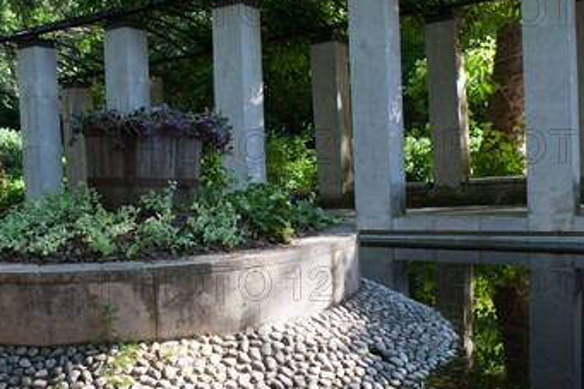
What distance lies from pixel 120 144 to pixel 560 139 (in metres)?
6.30

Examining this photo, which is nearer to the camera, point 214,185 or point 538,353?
point 538,353

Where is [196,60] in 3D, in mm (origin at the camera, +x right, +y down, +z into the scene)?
(-2247, -3125, 17212)

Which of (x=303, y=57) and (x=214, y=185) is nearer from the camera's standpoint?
(x=214, y=185)

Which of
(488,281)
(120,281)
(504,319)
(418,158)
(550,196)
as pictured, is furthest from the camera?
(418,158)

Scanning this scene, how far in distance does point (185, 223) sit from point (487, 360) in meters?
2.51

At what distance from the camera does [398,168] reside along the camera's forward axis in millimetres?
11274

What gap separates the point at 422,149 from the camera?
17163 millimetres

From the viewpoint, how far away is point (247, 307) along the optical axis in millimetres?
5073

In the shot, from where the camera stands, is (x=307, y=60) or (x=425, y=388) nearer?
(x=425, y=388)

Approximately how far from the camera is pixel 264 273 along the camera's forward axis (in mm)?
5185

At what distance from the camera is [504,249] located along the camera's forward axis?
10.1 m

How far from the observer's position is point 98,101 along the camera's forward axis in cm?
2015

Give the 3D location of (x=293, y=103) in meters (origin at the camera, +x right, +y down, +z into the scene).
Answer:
(0.05, -2.83, 23.04)

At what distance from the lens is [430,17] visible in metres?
14.3

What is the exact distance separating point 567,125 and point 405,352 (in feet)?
19.0

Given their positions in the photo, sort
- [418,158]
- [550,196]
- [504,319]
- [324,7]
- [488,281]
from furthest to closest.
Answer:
[418,158]
[324,7]
[550,196]
[488,281]
[504,319]

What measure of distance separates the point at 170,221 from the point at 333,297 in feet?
4.68

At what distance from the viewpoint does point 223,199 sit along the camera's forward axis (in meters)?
6.50

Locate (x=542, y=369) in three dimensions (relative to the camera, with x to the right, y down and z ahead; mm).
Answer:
(1650, 1154, 4940)

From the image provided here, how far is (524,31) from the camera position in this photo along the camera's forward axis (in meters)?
10.3

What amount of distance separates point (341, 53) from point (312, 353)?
11671 millimetres

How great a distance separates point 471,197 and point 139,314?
1082 centimetres
